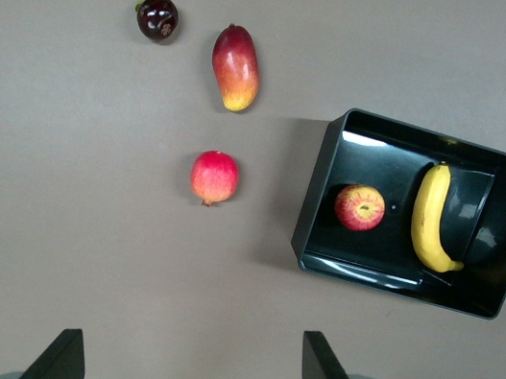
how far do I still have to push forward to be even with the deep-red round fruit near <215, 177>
39.7 cm from the fingertips.
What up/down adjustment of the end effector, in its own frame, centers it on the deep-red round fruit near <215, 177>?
Move 7.4 cm up.
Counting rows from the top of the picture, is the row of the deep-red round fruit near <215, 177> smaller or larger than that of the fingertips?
The row number is smaller for the deep-red round fruit near <215, 177>.
